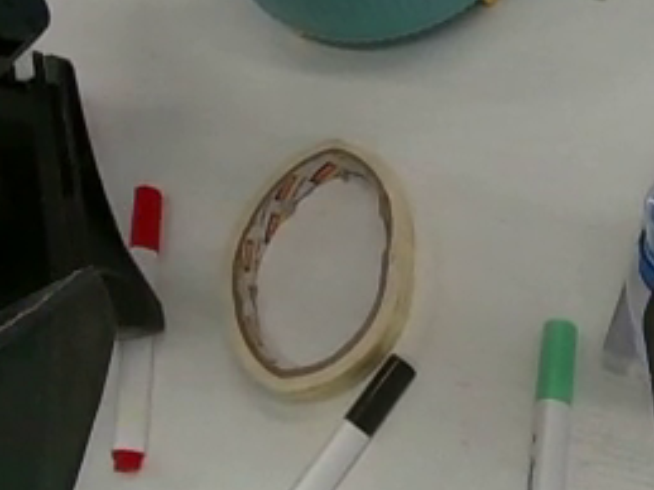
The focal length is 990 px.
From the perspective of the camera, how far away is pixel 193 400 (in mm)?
404

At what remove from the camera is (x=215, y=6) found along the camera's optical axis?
486 mm

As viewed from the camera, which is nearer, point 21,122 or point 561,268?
point 21,122

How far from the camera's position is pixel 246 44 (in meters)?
0.470

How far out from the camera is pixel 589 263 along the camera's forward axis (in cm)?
37.4

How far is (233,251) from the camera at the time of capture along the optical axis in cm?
40.7

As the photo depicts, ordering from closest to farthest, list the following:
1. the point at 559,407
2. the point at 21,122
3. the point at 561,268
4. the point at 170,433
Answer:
the point at 21,122
the point at 559,407
the point at 561,268
the point at 170,433

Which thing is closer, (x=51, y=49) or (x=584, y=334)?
(x=584, y=334)

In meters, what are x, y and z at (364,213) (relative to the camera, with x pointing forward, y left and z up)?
(0.414, -0.016, 0.013)

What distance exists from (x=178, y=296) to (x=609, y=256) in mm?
179

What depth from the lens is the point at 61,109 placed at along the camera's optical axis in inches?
13.56

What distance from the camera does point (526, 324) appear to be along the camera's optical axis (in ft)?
1.222

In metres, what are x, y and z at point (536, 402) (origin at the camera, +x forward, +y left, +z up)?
(0.356, -0.076, -0.057)

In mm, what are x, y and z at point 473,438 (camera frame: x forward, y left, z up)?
(362, -54, -70)

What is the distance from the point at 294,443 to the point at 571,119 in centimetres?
17.1

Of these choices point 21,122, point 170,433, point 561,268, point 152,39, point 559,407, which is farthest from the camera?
point 152,39

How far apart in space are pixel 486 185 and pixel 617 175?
0.174 feet

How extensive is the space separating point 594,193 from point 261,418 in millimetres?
158

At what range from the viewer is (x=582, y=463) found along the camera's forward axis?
34.6 centimetres

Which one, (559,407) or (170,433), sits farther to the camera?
(170,433)

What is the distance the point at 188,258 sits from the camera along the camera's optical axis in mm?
431

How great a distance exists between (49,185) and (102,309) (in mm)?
180

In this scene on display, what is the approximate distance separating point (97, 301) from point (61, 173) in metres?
0.187
